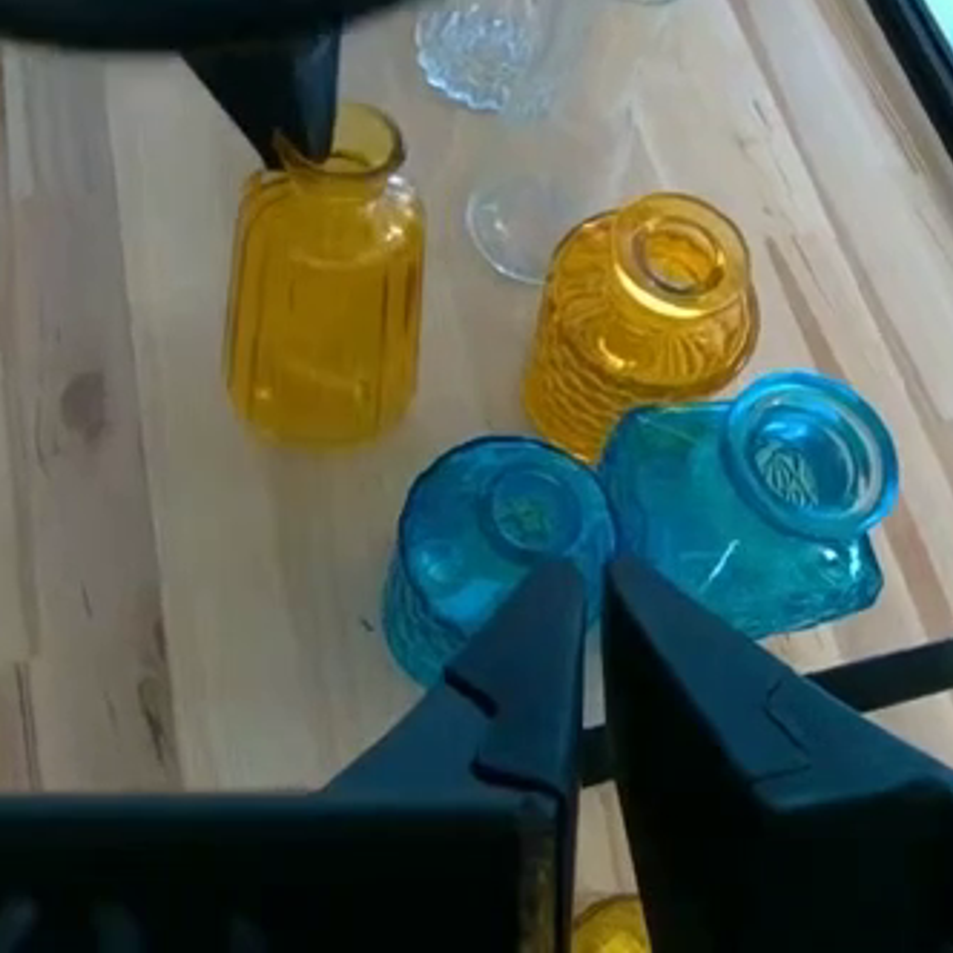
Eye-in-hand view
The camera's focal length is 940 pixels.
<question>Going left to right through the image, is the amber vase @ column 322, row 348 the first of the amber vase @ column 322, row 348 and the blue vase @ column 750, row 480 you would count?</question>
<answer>Yes.</answer>
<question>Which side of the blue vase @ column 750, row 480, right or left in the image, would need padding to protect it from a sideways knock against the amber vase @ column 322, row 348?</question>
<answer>Left.</answer>
